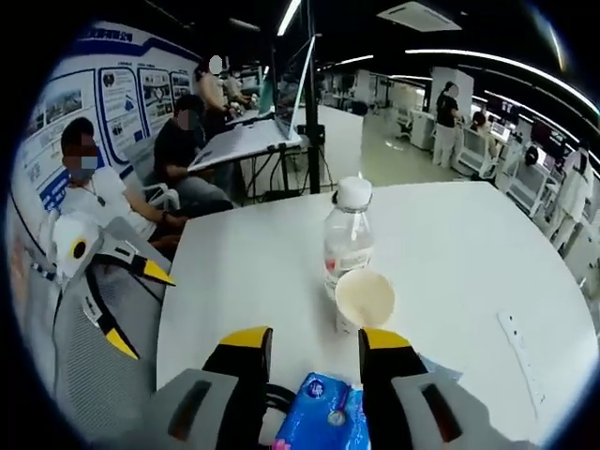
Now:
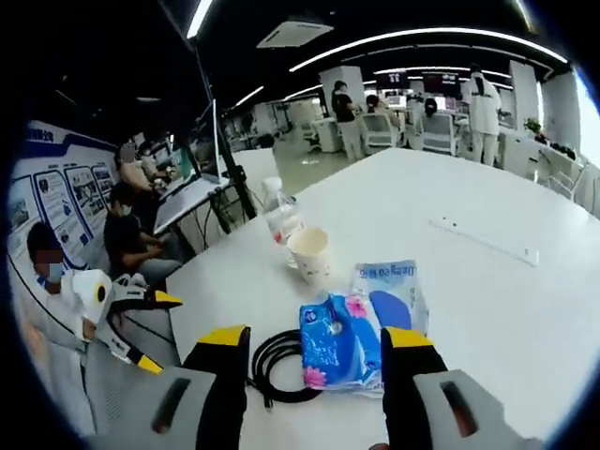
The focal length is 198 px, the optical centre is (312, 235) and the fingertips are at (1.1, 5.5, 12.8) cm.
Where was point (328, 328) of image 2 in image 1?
[328, 413]
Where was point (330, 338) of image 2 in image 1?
[323, 425]
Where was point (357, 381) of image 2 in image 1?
out of view
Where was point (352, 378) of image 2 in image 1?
out of view
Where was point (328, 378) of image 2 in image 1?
out of view
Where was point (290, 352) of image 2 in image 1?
[273, 405]
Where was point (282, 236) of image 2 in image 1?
[336, 267]
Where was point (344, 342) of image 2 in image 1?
[334, 438]
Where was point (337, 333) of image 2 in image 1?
[333, 424]
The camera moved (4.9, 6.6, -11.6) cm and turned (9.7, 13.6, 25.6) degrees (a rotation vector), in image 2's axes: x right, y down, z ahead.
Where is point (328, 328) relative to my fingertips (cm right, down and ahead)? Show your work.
Same point in image 1: (328, 413)
Lens distortion: too large to triangulate
Estimated depth ≈ 23.5 cm
Right of the camera ≈ 2.1 cm
Down from the camera ≈ 12.1 cm
From the fingertips = (right, down, depth) - fingertips = (2.1, 12.1, 23.5) - (1.1, 5.5, 12.8) = (1.0, 6.6, 10.7) cm
If I closed now, would that point be between the fingertips? no
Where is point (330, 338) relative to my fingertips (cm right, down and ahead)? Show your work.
Same point in image 1: (323, 425)
Lens distortion: too large to triangulate
Estimated depth ≈ 22.3 cm
Right of the camera ≈ 2.3 cm
Down from the camera ≈ 13.0 cm
From the fingertips = (right, down, depth) - fingertips = (2.3, 13.0, 22.3) - (1.1, 5.5, 12.8) = (1.2, 7.5, 9.5) cm
If I closed now, would that point be between the fingertips? no
